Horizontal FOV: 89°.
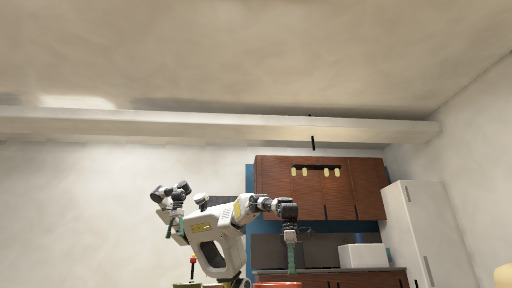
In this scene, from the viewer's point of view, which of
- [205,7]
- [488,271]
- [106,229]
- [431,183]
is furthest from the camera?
[106,229]

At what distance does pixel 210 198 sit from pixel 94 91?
2.061m

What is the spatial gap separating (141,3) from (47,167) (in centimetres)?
325.1

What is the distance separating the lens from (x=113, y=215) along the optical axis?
3727 mm

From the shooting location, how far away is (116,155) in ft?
13.501

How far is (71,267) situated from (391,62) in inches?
178.96

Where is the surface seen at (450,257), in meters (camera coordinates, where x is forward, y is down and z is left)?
(2.926, 1.264, -2.166)

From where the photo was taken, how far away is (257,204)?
4.677 feet

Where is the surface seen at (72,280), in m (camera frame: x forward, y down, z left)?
(3.340, 1.735, 2.332)

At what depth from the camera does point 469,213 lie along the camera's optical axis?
2970 mm

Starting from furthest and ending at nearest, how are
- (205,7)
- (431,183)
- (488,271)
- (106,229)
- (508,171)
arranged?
1. (106,229)
2. (431,183)
3. (488,271)
4. (508,171)
5. (205,7)

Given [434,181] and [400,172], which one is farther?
[400,172]

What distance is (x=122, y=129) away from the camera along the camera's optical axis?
3145 mm

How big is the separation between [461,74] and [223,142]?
319.0cm

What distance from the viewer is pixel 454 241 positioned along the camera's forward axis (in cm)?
301.1

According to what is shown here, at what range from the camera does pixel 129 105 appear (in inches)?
128.82

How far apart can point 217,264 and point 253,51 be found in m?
1.891

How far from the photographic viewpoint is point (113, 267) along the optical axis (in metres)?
3.449

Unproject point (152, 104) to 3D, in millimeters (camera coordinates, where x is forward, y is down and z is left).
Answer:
(3263, -491, 1285)

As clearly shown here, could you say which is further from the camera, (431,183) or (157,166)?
(157,166)

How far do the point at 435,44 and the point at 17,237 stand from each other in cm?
542.0

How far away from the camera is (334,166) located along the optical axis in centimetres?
320.2

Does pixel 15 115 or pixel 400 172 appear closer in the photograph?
pixel 15 115
